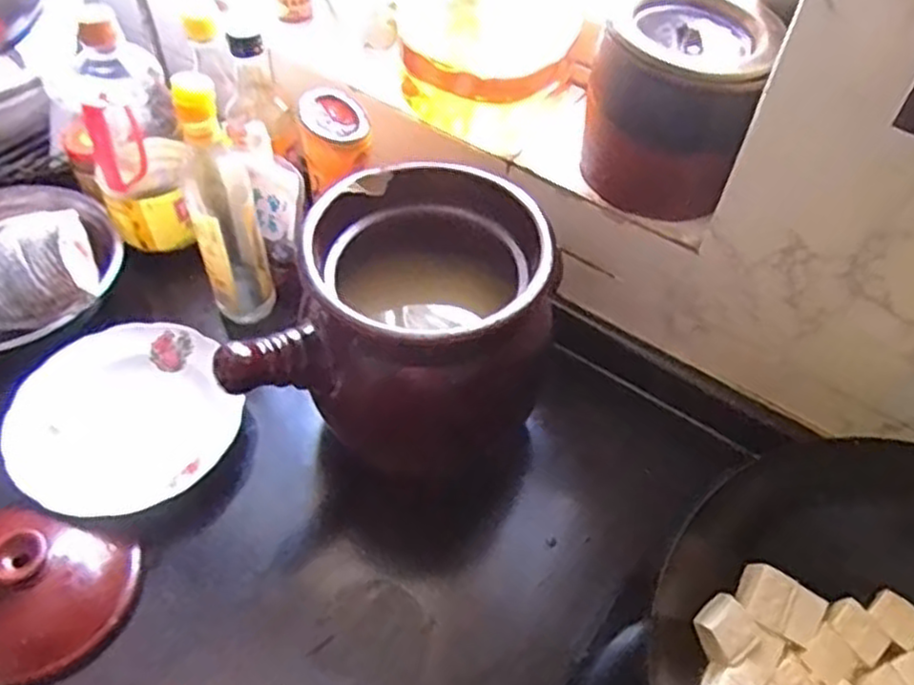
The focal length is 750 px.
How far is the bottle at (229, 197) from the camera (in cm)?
68.4
